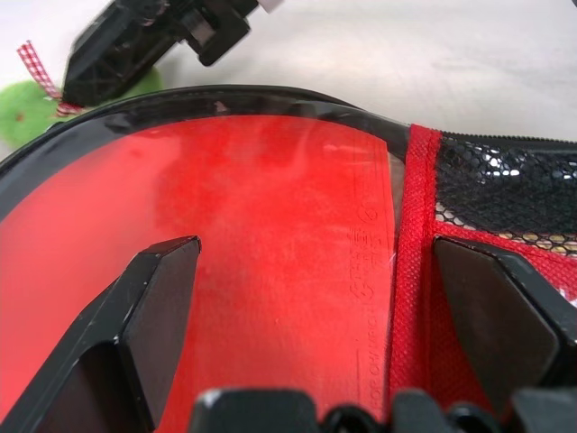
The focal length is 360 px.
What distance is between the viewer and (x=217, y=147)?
147 millimetres

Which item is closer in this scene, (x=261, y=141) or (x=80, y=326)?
(x=80, y=326)

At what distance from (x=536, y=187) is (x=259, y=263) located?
9.4 centimetres

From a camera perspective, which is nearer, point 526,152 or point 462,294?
point 462,294

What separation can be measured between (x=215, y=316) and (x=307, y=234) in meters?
0.038

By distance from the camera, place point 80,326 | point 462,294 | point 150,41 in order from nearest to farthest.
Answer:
point 80,326 < point 462,294 < point 150,41

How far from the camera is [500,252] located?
0.265 ft

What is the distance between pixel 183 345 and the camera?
9.1cm

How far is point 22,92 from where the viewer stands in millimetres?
196

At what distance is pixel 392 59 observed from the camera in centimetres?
22.3

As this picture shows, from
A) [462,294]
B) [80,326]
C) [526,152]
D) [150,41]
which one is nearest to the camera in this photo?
[80,326]

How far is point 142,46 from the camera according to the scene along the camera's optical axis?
17.3cm

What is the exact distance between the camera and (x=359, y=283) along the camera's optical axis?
0.102 m

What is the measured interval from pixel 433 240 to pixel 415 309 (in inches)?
0.91

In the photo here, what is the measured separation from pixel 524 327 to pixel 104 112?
0.166 metres

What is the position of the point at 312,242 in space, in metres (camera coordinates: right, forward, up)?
(0.008, 0.114, -0.008)

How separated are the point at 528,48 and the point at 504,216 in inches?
6.26

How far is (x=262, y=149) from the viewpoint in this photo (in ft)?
0.469

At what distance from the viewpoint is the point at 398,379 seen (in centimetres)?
8.7

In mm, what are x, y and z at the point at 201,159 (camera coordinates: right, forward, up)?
(-35, 145, 24)

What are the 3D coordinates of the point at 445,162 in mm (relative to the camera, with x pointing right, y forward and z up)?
(55, 121, 19)

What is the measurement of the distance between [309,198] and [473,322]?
0.210 feet

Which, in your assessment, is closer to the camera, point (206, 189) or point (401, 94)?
point (206, 189)
